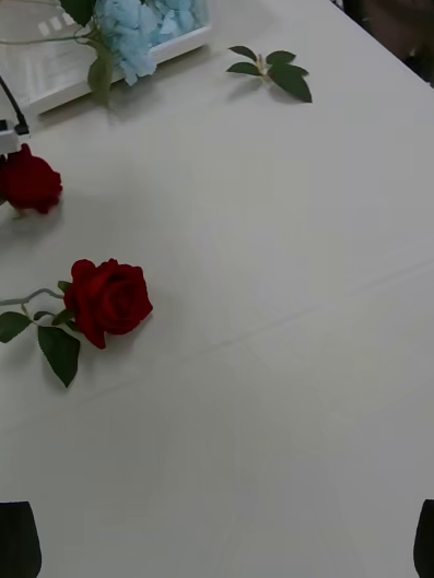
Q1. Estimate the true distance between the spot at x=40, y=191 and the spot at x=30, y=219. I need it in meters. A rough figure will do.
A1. 0.05 m.

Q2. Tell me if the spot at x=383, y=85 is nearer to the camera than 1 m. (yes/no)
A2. Yes.

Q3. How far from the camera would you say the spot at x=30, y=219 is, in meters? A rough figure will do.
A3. 0.58 m.

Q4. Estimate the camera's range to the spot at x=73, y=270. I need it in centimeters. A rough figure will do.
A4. 42 cm.

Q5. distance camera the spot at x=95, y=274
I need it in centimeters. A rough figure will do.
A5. 41 cm.

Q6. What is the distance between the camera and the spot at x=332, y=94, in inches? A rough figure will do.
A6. 23 in.

